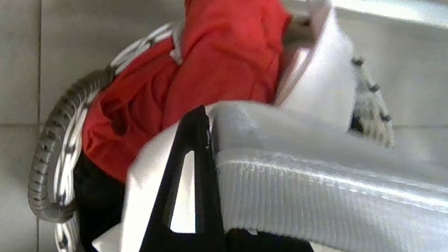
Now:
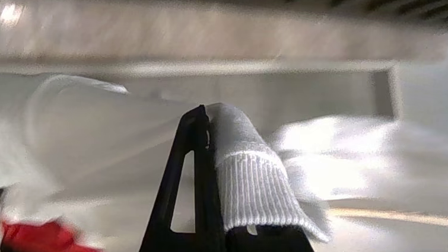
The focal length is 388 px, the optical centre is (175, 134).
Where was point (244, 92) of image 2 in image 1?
[363, 46]
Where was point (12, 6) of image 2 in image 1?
out of view
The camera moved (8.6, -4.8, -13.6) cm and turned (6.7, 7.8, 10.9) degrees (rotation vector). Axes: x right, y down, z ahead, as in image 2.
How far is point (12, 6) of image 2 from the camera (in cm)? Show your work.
In image 1: out of view, so can't triangulate
Depth ~ 50.0 cm
